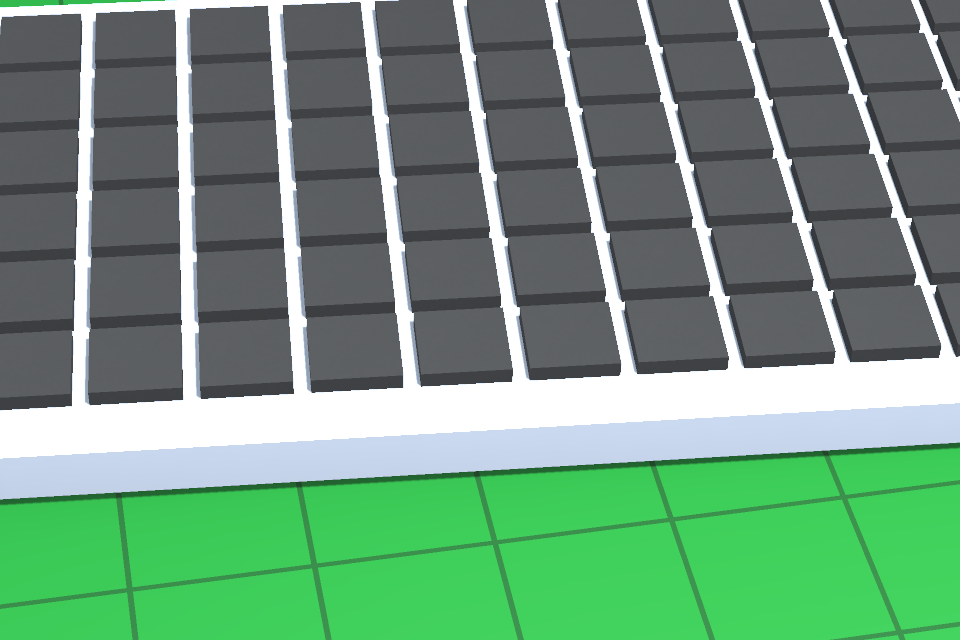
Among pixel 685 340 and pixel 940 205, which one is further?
pixel 940 205

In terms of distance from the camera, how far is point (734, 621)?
405 mm

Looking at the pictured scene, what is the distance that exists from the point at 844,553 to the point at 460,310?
8.0 cm

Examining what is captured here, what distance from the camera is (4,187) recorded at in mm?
457

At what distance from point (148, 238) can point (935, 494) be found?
0.15 meters

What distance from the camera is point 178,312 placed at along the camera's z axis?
17.01 inches

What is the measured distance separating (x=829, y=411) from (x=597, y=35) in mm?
109

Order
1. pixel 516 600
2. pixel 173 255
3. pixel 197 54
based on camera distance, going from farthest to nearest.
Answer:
1. pixel 197 54
2. pixel 173 255
3. pixel 516 600

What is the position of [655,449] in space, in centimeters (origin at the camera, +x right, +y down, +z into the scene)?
(3.1, 2.3, 42.7)

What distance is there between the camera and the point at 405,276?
445 mm

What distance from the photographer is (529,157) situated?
0.47 m

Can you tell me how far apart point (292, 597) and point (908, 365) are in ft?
0.38

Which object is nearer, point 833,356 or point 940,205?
point 833,356

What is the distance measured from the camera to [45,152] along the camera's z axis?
1.523ft

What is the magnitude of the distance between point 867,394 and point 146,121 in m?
0.15

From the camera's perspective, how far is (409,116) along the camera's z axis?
47.5 centimetres

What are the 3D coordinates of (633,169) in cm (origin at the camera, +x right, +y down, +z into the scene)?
(2.9, -2.9, 46.4)

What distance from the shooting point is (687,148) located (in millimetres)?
473

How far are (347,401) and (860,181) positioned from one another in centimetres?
11.2

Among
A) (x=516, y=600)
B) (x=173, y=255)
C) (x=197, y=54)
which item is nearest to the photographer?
(x=516, y=600)

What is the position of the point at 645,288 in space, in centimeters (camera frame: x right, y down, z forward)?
(3.0, -0.6, 44.0)

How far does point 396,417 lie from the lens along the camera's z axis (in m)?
0.42
